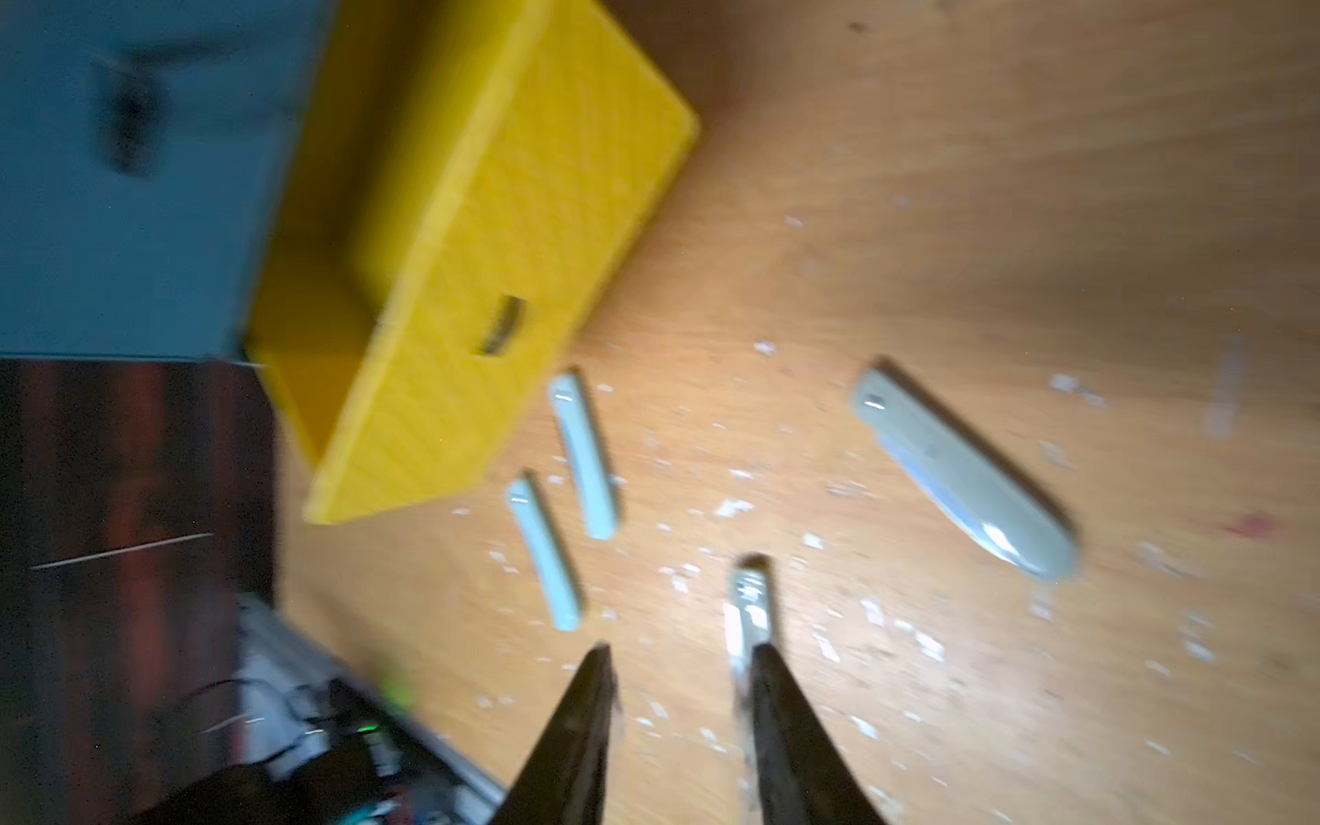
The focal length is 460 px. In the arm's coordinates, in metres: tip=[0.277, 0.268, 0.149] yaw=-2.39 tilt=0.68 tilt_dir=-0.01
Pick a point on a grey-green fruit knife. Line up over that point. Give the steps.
Grey-green fruit knife: pixel (964, 478)
Going straight down, the gripper lands at: (822, 522)
Offset right in the picture ≈ 0.056 m
Offset up in the picture ≈ 0.025 m
Picture right, in the arm's axes = (cos(yaw), sin(yaw)) = (cos(-2.39), sin(-2.39)) = (-0.731, -0.683)
Picture up, in the arm's axes = (-sin(yaw), cos(yaw)) = (0.683, -0.731)
Move = offset right · picture right + offset up · picture up = 0.056 · (-0.731, -0.683) + 0.025 · (0.683, -0.731) = (-0.024, -0.057) m
New position = tip + move = (0.277, 0.268) + (-0.024, -0.057) = (0.253, 0.211) m
Distance to move = √((-0.024)² + (-0.057)²) = 0.062 m
Lined up before the move (within 0.02 m)? 0.062 ≥ 0.02, so no
